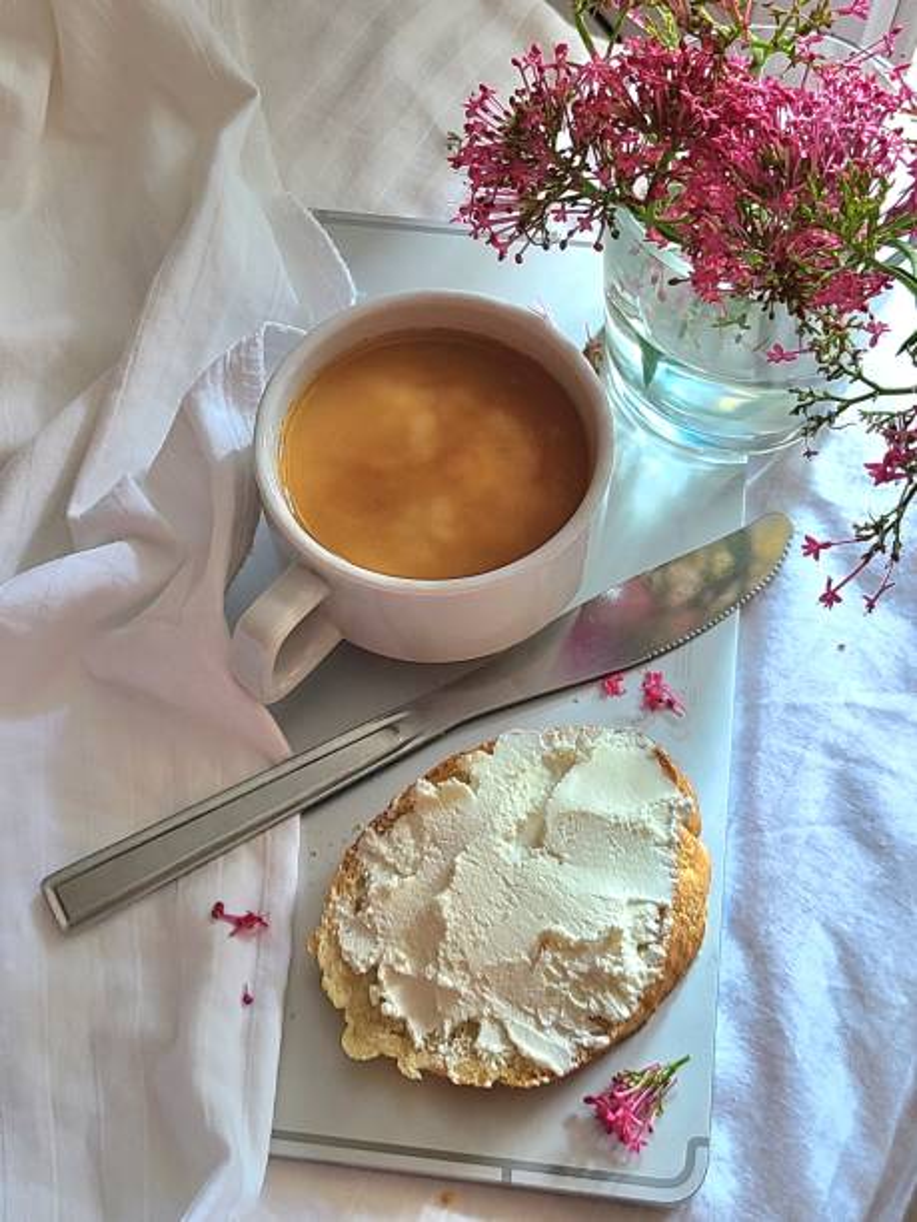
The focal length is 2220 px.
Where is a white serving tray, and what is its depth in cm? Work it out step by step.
Position in the image: (374, 685)
Edges: (494, 1181), (534, 254)
Span in pixels = √((534 - 494)² + (1181 - 254)²) = 928 px
True span ≈ 23.2 cm
Depth = focal length · true span / span in pixels = 2220 · 23.2 / 928 = 55.5 cm
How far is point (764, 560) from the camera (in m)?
0.598
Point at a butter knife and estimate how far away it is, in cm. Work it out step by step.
Position in the image: (438, 711)
Edges: (48, 903), (792, 532)
Span in pixels = √((792 - 48)² + (903 - 532)²) = 831 px
True span ≈ 21.5 cm
Depth = focal length · true span / span in pixels = 2220 · 21.5 / 831 = 57.4 cm
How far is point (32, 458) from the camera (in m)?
0.588
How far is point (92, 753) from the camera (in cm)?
55.9
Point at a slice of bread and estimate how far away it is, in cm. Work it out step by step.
Position in the image: (434, 831)
Edges: (346, 1019), (694, 799)
Span in pixels = √((694 - 346)² + (1019 - 799)²) = 412 px
True span ≈ 9.9 cm
Depth = focal length · true span / span in pixels = 2220 · 9.9 / 412 = 53.3 cm
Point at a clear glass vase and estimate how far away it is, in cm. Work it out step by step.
Position in the image: (696, 356)
Edges: (606, 244), (784, 444)
Span in pixels = √((784 - 606)² + (444 - 244)²) = 268 px
True span ≈ 7.1 cm
Depth = focal length · true span / span in pixels = 2220 · 7.1 / 268 = 58.8 cm
